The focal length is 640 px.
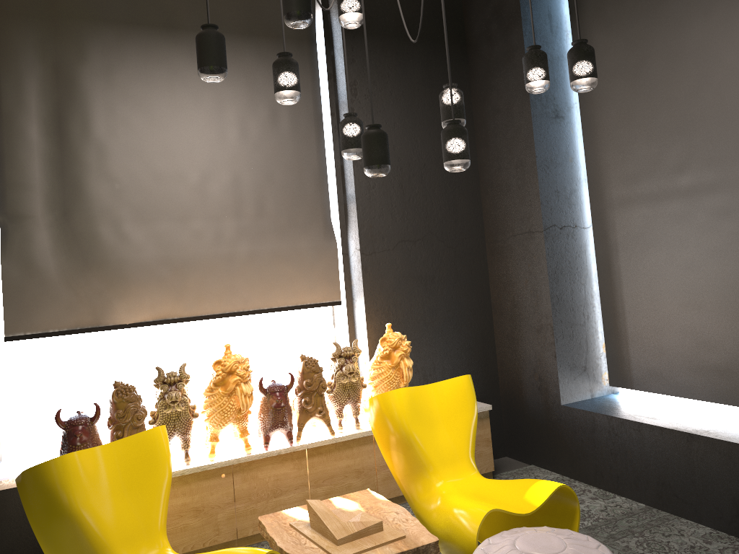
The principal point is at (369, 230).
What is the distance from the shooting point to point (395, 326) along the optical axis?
184 inches

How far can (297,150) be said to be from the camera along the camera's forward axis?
470cm

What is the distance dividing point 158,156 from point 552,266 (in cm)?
280

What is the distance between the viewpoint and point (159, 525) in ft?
9.30

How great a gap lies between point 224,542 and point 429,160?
2.95m

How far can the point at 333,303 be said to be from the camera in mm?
4704

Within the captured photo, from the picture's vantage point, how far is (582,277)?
15.1 feet

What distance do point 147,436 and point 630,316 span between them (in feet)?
10.4

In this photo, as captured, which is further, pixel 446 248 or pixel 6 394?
pixel 446 248

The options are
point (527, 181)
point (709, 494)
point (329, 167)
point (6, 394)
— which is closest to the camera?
point (709, 494)

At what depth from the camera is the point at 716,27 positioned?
12.2 ft

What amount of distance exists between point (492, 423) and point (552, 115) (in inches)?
94.1

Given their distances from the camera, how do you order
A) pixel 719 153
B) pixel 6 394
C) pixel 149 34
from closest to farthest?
pixel 719 153, pixel 6 394, pixel 149 34

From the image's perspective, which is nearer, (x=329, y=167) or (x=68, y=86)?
(x=68, y=86)

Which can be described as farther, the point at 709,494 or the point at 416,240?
the point at 416,240

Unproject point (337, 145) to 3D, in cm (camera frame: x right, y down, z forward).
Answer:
(-24, -65, 484)

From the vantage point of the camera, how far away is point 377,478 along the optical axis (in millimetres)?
4067

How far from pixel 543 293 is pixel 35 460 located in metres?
3.45

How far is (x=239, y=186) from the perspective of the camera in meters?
4.48

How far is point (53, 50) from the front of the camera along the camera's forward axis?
4030 mm

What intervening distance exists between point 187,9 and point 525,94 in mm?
2454

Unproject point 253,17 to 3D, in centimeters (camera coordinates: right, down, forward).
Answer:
(-84, -155, 464)

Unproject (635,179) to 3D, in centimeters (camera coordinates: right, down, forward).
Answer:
(178, -34, 427)
